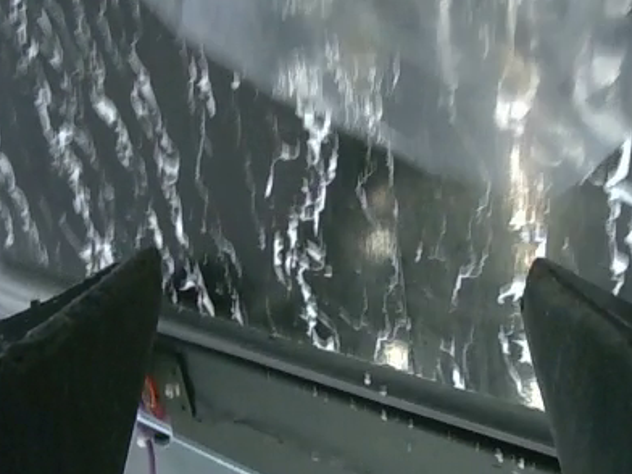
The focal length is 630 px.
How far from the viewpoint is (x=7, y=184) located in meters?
0.686

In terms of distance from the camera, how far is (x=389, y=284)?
40.4cm

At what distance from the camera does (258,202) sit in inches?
17.61

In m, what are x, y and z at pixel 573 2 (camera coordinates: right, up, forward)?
(0.114, 0.104, 0.266)

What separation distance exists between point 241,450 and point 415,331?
265mm

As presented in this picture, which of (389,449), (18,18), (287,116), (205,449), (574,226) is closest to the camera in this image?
(574,226)

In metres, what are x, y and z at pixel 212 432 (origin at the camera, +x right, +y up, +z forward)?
(-0.097, -0.183, 0.614)

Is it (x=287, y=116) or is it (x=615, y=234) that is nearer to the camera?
(x=615, y=234)

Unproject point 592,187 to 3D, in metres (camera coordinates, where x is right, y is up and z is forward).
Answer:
(0.133, 0.024, 0.296)

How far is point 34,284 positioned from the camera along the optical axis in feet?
2.434

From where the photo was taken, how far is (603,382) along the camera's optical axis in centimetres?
10.2

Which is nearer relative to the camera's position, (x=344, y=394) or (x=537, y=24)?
(x=537, y=24)

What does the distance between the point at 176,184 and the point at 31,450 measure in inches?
16.47

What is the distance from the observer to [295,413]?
1.703 ft

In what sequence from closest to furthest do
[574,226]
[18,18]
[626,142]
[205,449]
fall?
[626,142] → [574,226] → [18,18] → [205,449]

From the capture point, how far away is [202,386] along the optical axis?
593mm

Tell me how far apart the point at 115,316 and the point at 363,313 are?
316 millimetres

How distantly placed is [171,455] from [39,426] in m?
0.638

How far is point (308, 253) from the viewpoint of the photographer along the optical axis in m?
0.438

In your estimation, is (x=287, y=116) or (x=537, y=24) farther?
(x=287, y=116)

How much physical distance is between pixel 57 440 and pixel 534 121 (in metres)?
0.262

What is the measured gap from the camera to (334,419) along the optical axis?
1.612 ft

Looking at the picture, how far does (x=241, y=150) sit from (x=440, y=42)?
174mm
